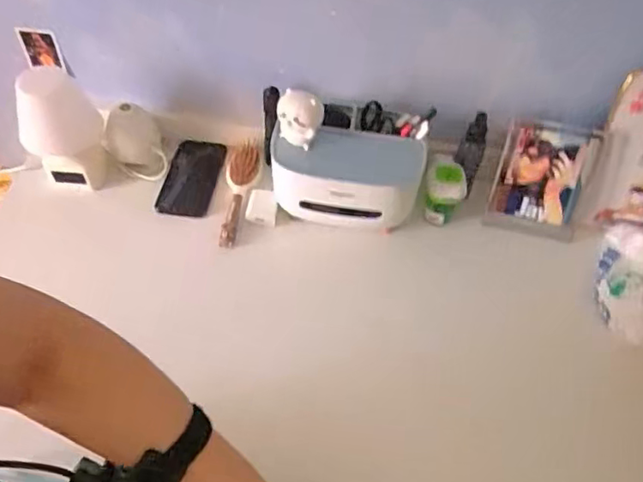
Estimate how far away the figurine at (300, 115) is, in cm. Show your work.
Opposite edges: (304, 90), (304, 149)
Actual size ≈ 7.8 cm
Size in the image = 149 - 90 = 59 px
Focal length ≈ 580 px
Depth = focal length · actual size / size in the image = 580 · 7.8 / 59 = 76.7 cm
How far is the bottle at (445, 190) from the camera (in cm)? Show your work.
Opposite edges: (444, 155), (441, 225)
Actual size ≈ 10.0 cm
Size in the image = √((444 - 441)² + (225 - 155)²) = 70 px
Depth = focal length · actual size / size in the image = 580 · 10.0 / 70 = 82.9 cm
